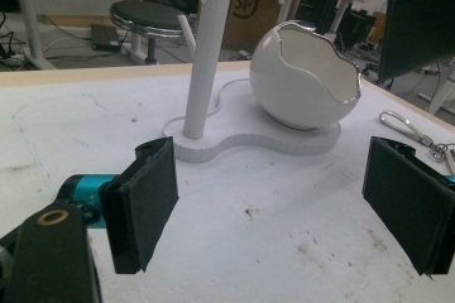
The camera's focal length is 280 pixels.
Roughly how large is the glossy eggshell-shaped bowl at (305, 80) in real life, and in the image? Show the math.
True span ≈ 12.5 cm
Edge pixels: (260, 40), (341, 118)
Span in pixels = sqrt((341 - 260)^2 + (118 - 40)^2) = 112 px
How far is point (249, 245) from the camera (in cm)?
20.1
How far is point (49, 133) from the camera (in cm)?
23.8
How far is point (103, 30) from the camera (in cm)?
203.2
